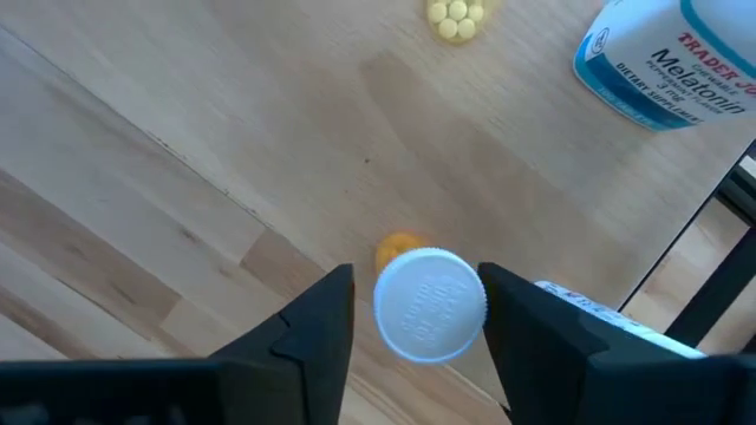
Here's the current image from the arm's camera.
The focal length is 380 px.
Prompt: If the wrist camera were aimed at the bottle near (665, 58), which way should it pan to aim at the white cap near (429, 301), right or left?
Response: left

Prompt: In the camera image, the white cap near (429, 301) is present on which side of the bottle near (665, 58): left or right?
Response: left

